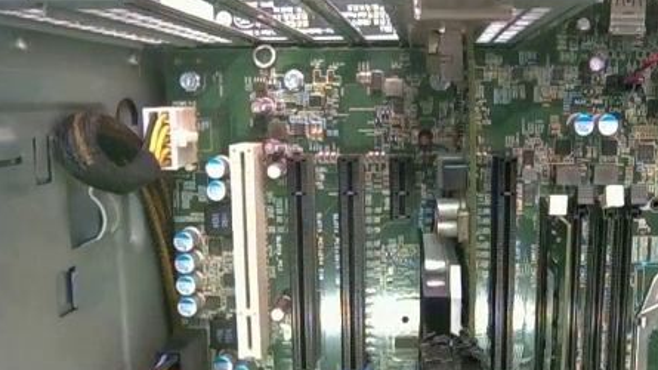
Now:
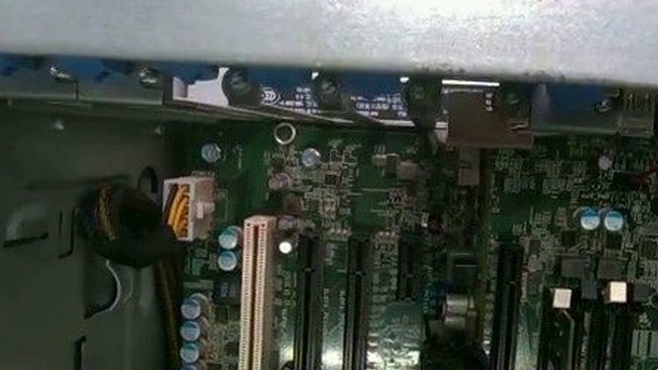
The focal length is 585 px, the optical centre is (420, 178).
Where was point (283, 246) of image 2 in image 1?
[270, 171]
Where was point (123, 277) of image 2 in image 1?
[108, 207]
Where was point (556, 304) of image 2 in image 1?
[553, 211]
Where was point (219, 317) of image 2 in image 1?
[213, 249]
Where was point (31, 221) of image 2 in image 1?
[1, 143]
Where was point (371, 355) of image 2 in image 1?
[369, 276]
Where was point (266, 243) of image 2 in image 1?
[254, 169]
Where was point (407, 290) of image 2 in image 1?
[400, 208]
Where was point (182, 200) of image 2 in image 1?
[163, 128]
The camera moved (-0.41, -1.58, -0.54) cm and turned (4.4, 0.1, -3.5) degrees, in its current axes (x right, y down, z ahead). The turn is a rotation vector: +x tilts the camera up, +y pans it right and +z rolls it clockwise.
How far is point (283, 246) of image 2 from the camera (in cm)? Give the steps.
Match in image 1: (270, 171)
Lens distortion: small
With the camera's turn undone = (270, 171) rotated by (-4.4, -0.1, 3.5) degrees = (268, 207)
Shift in y = 207 − 246 = -39 px
Pixels from centre = 207 − 178 = 29 px
Depth = (focal length × move down − pixels from centre × move ahead) ÷ shift = (585 × (-1.58) − 29 × (-0.54)) ÷ (-39) = (-924.3 − (-15.66)) ÷ (-39) = -908.64 ÷ (-39) = 23.3 cm
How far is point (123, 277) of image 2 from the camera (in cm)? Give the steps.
Match in image 1: (108, 207)
Lens distortion: small
With the camera's turn undone = (108, 207) rotated by (-4.4, -0.1, 3.5) degrees = (102, 233)
Shift in y = 233 − 277 = -44 px
Pixels from centre = 233 − 178 = 55 px
Depth = (focal length × move down − pixels from centre × move ahead) ÷ shift = (585 × (-1.58) − 55 × (-0.54)) ÷ (-44) = (-924.3 − (-29.7)) ÷ (-44) = -894.6 ÷ (-44) = 20.3 cm
